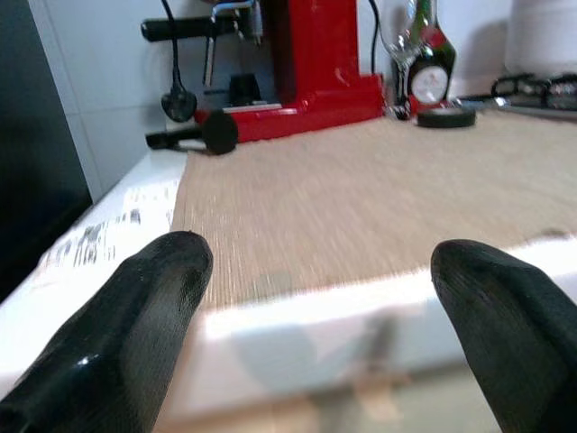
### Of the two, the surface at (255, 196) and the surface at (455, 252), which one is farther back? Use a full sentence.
Of the surface at (255, 196) and the surface at (455, 252), the camera is farther from the surface at (255, 196).

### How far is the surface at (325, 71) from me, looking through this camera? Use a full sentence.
The camera sees the surface at (325, 71) at a depth of 17.9in.

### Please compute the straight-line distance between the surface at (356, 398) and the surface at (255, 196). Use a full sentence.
The distance separating the surface at (356, 398) and the surface at (255, 196) is roughly 5.7in.

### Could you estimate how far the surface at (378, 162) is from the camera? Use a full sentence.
The surface at (378, 162) lies at roughly 12.5in from the camera.

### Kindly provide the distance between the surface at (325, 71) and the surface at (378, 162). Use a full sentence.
The distance of the surface at (325, 71) from the surface at (378, 162) is about 7.7in.

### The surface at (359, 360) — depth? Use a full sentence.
Relative to the camera, the surface at (359, 360) sits at a depth of 5.8in.

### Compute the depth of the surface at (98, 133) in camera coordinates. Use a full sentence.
The camera depth at the surface at (98, 133) is 24.6in.

